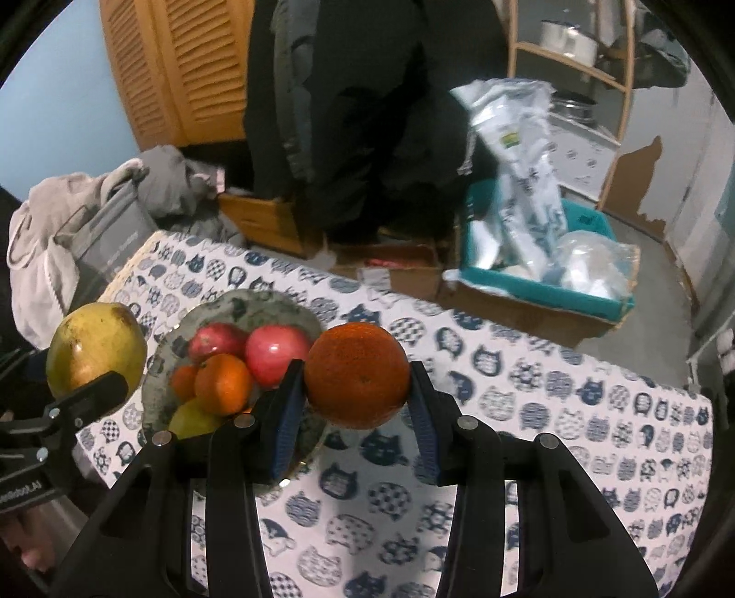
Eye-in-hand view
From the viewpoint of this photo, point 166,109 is 58.9 cm away.
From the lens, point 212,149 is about 79.0 cm away.
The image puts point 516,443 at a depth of 6.8 cm.
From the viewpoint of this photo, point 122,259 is 45.6 cm away.
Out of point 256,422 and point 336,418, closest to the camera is point 256,422.
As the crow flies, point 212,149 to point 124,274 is 59.5 cm.
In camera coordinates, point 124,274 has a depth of 42.0 cm.
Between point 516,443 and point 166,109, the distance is 103.7 cm.
